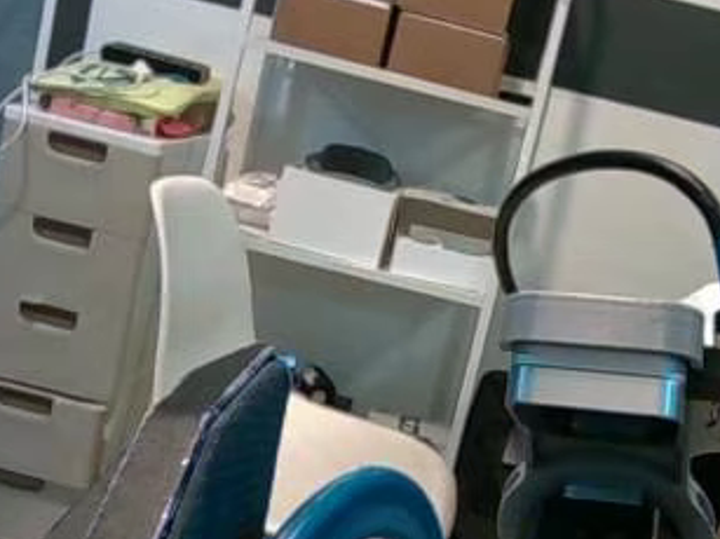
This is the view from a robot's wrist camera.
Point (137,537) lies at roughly 0.074 metres from the camera.
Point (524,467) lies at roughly 0.232 metres from the camera.
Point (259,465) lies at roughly 0.094 metres from the camera.
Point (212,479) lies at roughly 0.082 metres from the camera.
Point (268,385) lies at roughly 0.100 metres from the camera.
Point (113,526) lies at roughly 0.076 metres from the camera.
